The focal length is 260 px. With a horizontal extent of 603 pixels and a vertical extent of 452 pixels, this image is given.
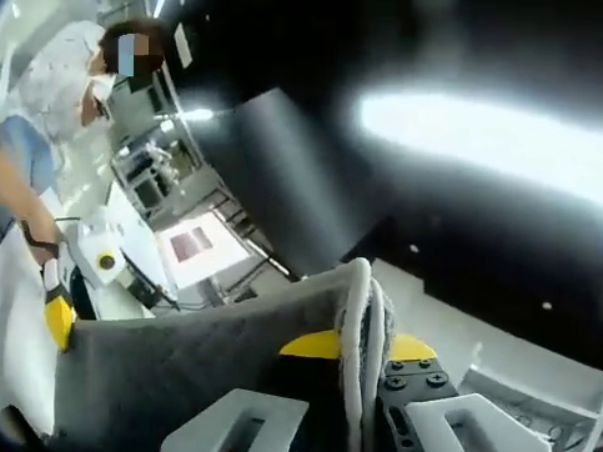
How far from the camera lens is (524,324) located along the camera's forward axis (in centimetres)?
187.5

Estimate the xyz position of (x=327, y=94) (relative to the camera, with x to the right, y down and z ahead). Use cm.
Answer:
(21.2, -125.0, 228.5)

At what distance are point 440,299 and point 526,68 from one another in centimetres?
259.9

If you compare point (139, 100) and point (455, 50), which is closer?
point (455, 50)

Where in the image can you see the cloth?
[174,380]

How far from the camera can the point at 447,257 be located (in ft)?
7.844

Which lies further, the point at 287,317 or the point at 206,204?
the point at 206,204

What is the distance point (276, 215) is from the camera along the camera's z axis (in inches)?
28.12

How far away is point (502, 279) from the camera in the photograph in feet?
6.313

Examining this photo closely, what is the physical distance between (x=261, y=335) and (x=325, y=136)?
0.786 metres

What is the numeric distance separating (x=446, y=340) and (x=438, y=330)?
15.2 centimetres

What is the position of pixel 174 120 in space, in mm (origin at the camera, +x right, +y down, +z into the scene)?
(-3002, -2283, 5171)

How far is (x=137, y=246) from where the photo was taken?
0.558 meters

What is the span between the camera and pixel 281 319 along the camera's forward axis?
0.448ft

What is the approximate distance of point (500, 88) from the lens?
1107 mm

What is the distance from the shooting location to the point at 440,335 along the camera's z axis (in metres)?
2.425

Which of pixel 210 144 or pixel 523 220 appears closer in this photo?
pixel 210 144

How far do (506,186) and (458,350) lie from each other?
1.795 m
